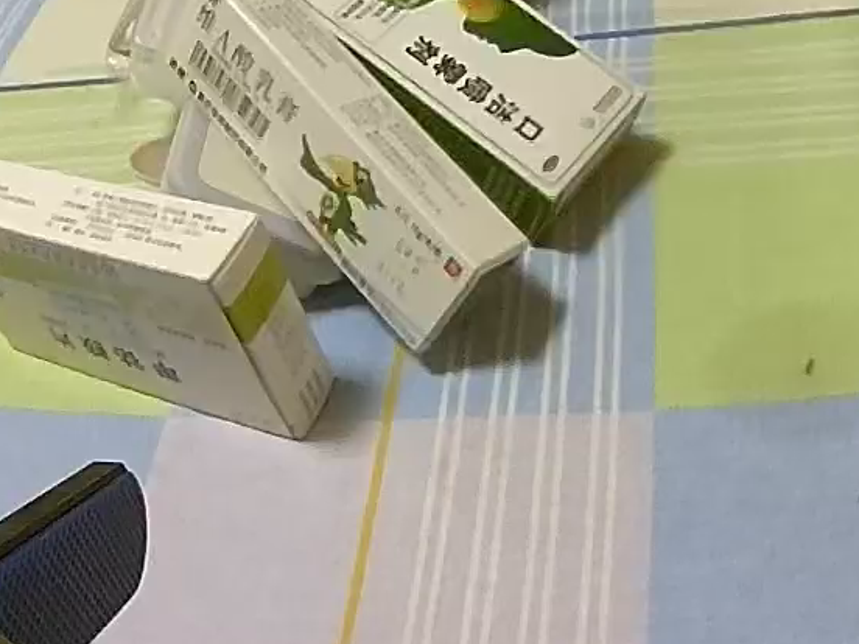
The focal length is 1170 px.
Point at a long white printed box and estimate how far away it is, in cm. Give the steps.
Location: (327, 136)
Edge pixels: (276, 195), (388, 92)
Size in pixels = sqrt((388 - 276)^2 + (195 - 92)^2) = 152 px
Real size: about 4.6 cm
Distance from the camera = focal length * real size / size in pixels = 1170 * 4.6 / 152 = 35.4 cm
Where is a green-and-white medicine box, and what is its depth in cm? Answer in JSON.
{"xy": [145, 290], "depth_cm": 29.8}
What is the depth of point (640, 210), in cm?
37.7
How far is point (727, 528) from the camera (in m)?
0.291
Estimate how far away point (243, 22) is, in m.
0.337
